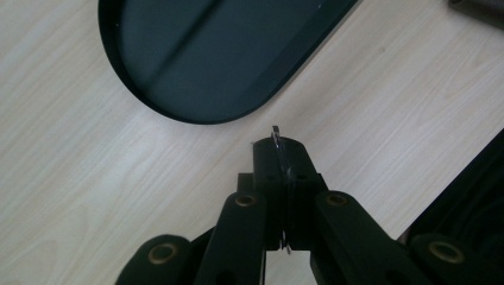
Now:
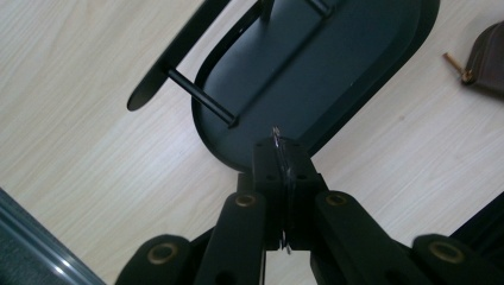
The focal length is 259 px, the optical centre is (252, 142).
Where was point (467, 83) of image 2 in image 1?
[455, 2]
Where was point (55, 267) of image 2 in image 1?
out of view
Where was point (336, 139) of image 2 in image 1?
[305, 78]
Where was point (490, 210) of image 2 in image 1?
[482, 160]
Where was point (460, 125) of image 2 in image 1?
[449, 56]
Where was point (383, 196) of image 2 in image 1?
[366, 149]
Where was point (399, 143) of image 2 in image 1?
[381, 80]
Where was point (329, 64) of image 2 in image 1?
out of view
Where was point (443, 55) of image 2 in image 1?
out of view
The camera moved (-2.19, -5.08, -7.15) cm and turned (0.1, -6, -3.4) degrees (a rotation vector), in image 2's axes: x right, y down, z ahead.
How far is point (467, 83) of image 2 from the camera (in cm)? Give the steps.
Same point in image 1: (455, 2)
Lens distortion: small
Corrected for the turn = (455, 2) rotated by (-0.1, 6, 3.4) degrees = (512, 3)
Shift in y = 3 - 83 = -80 px
Pixels from centre = 3 - 142 = -139 px
Depth = (focal length * move down - pixels from centre * move ahead) / shift = (259 * (-5.08) - (-139) * (-7.15)) / (-80) = (-1315.72 - 993.85) / (-80) = -2309.57 / (-80) = 28.9 cm
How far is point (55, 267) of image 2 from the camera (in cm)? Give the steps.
Same point in image 1: out of view, so can't triangulate
Depth: about 32.6 cm
